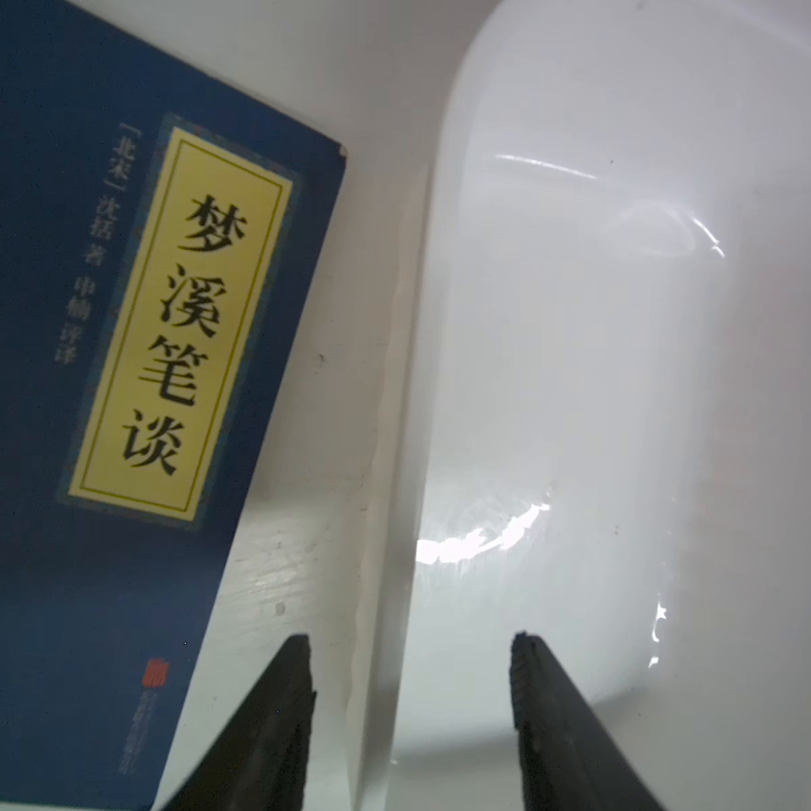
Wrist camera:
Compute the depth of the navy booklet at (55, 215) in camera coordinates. Roughly 10.8 cm.
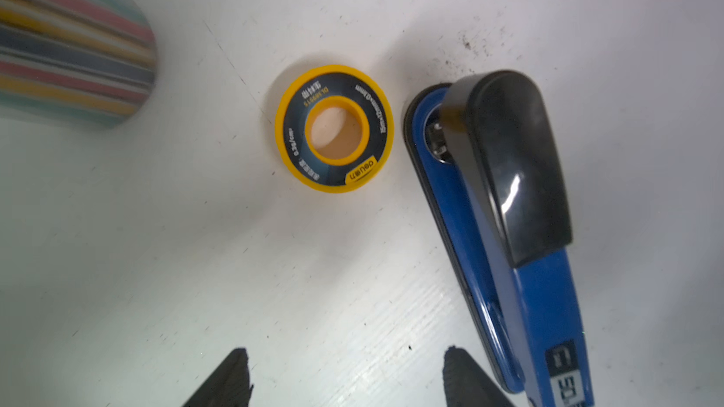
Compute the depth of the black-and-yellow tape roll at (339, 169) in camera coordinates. Roughly 13.4 cm.
